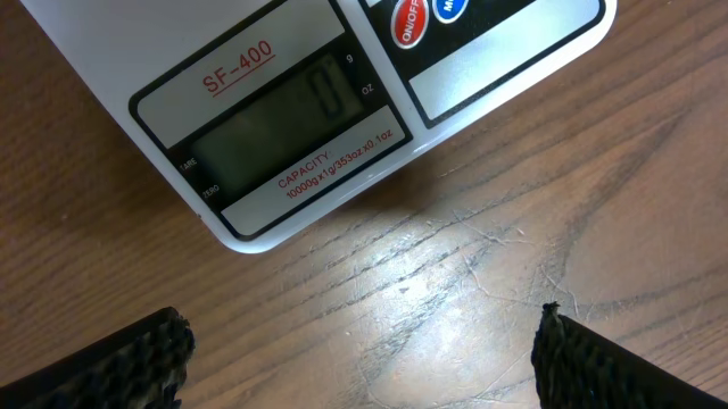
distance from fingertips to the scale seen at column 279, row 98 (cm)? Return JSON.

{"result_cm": 7.3}

